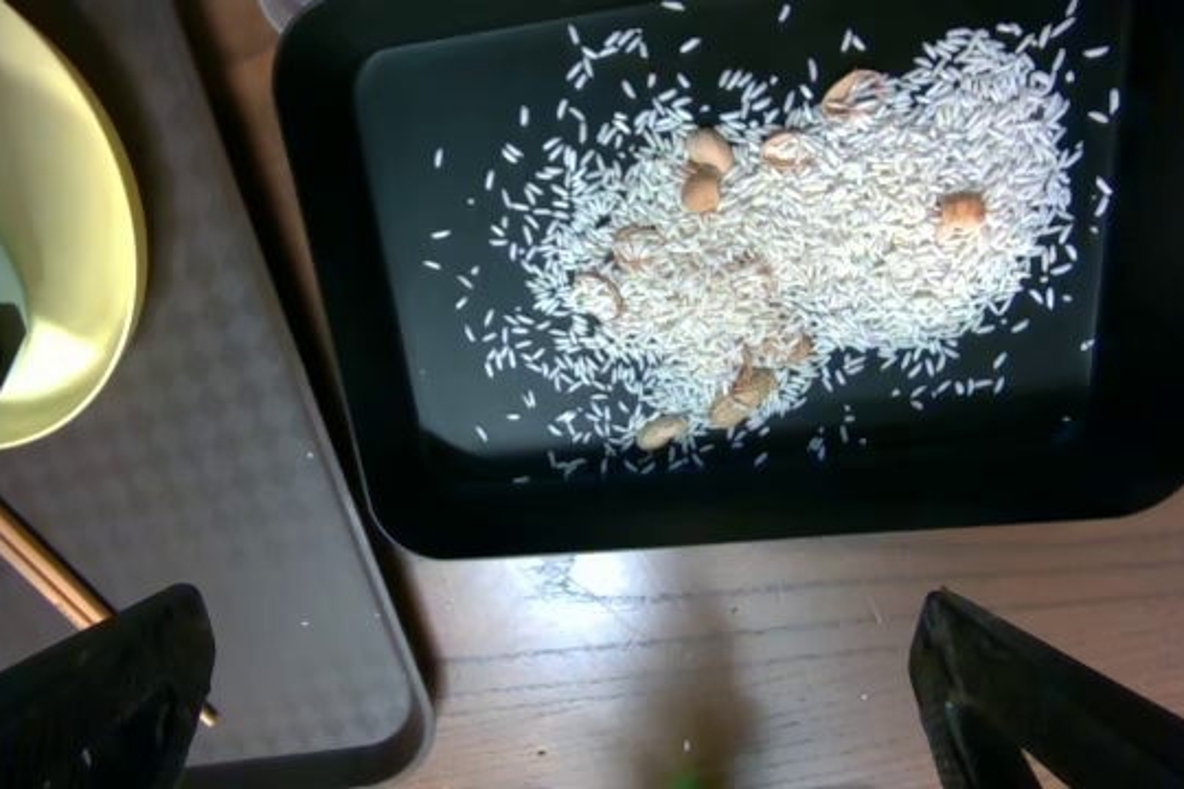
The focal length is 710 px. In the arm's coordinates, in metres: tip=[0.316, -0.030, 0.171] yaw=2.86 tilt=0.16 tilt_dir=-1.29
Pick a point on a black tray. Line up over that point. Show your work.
Black tray: pixel (411, 75)
Spot straight below the gripper: (596, 345)
Gap right in the picture ≈ -0.065 m
Gap up in the picture ≈ 0.095 m
Picture right, in the arm's axes = (cos(yaw), sin(yaw)) = (cos(2.86), sin(2.86)) = (-0.961, 0.278)
Picture up, in the arm's axes = (-sin(yaw), cos(yaw)) = (-0.278, -0.961)
Move = gap right × picture right + gap up × picture up = -0.065 × (-0.961, 0.278) + 0.095 × (-0.278, -0.961) = (0.036, -0.109) m
Goal = tip + move = (0.316, -0.030) + (0.036, -0.109) = (0.352, -0.139) m
Length of the move = √(0.036² + (-0.109)²) = 0.115 m
Lined up already (within 0.02 m)? 0.115 ≥ 0.02, so no
